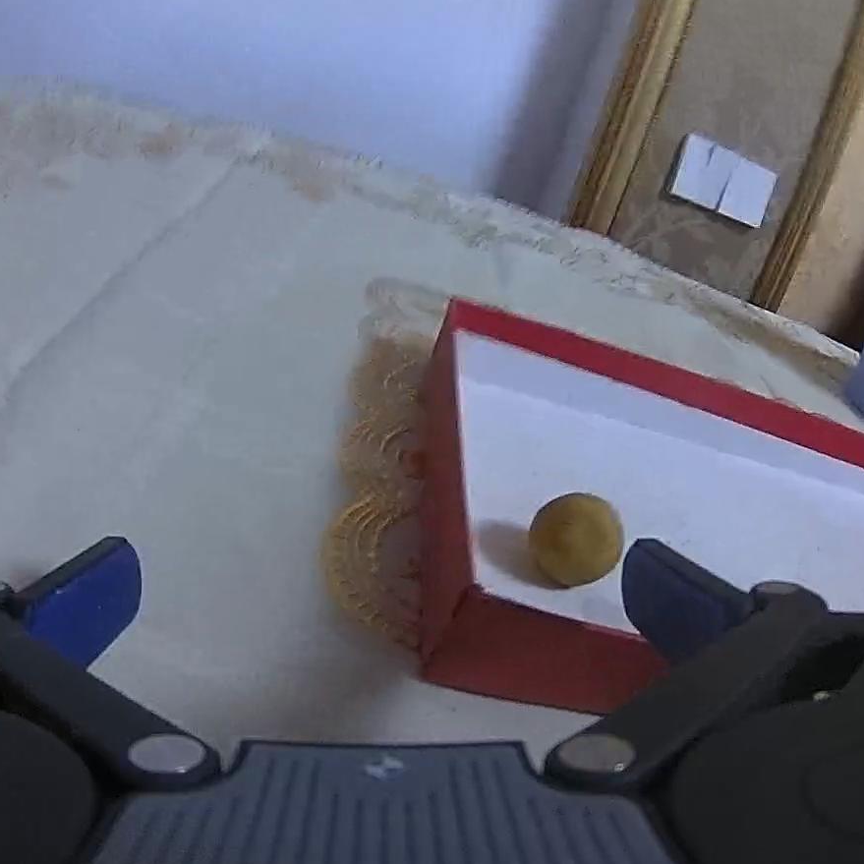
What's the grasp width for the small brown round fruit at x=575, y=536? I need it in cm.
3 cm
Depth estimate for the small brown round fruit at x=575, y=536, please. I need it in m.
0.21 m
